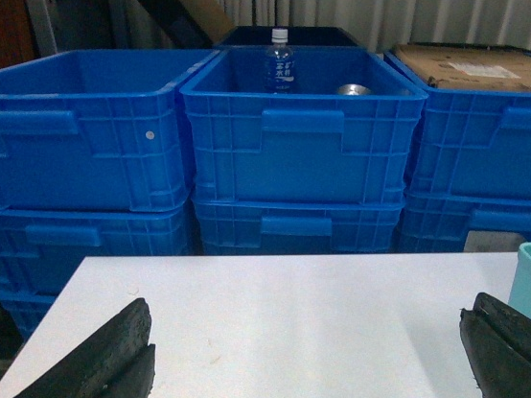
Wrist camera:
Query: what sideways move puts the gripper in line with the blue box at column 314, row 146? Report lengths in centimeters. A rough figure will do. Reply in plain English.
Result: Taken left-right from the claw, the blue box at column 314, row 146 is located 4 cm to the right.
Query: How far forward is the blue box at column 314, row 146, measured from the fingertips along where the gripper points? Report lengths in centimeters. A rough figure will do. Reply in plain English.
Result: Ignoring sideways offset, the blue box at column 314, row 146 is ahead of the fingertips along the gripper's axis by 42 cm.
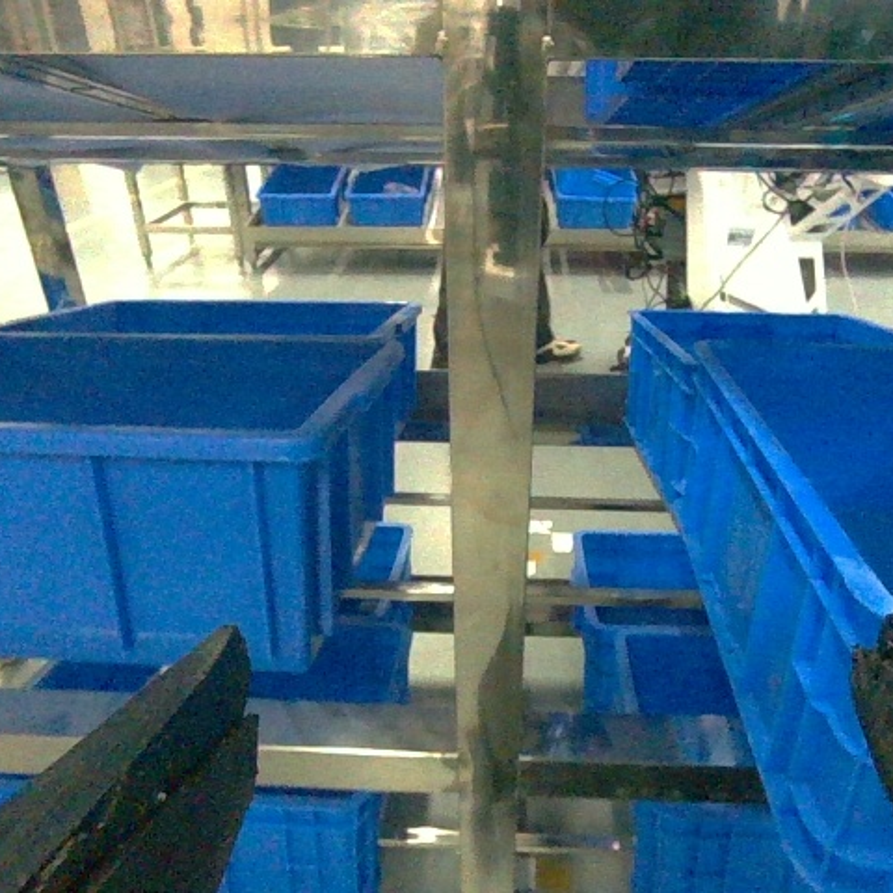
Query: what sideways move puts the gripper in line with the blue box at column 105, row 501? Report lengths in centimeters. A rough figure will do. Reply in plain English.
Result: Taken left-right from the claw, the blue box at column 105, row 501 is located 25 cm to the left.
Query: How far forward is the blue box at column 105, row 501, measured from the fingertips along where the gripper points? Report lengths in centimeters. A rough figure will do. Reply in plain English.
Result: Ignoring sideways offset, the blue box at column 105, row 501 is ahead of the fingertips along the gripper's axis by 31 cm.
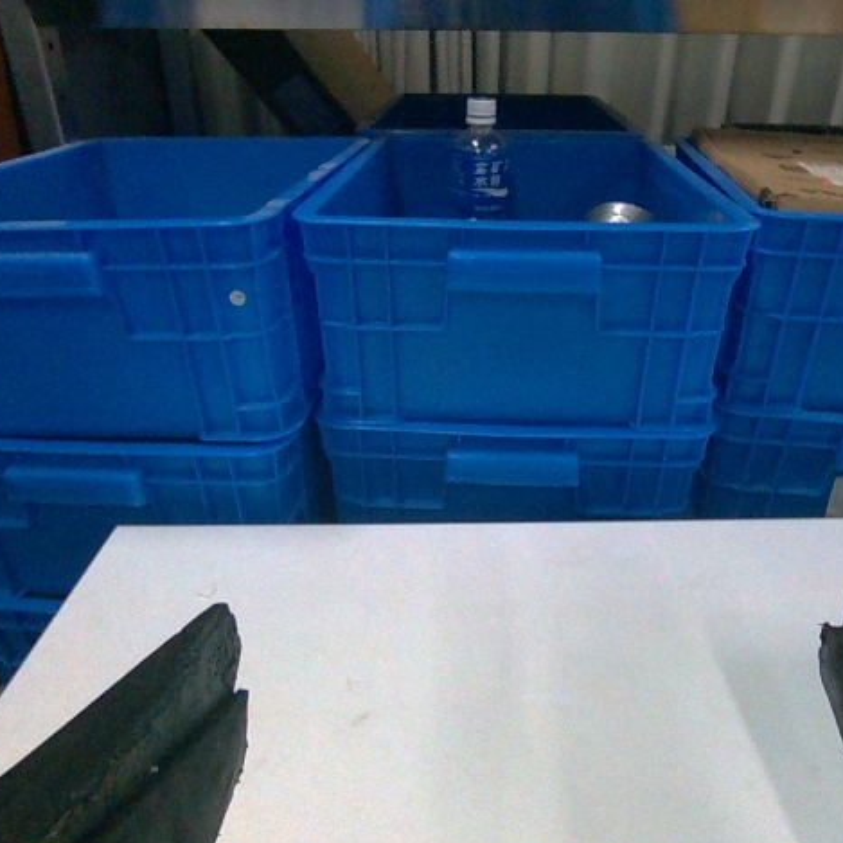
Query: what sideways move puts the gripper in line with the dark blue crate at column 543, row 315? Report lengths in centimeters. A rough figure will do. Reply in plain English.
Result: Taken left-right from the claw, the dark blue crate at column 543, row 315 is located 4 cm to the right.
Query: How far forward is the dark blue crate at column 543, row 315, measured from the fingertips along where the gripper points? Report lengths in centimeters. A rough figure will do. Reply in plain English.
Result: Ignoring sideways offset, the dark blue crate at column 543, row 315 is ahead of the fingertips along the gripper's axis by 42 cm.
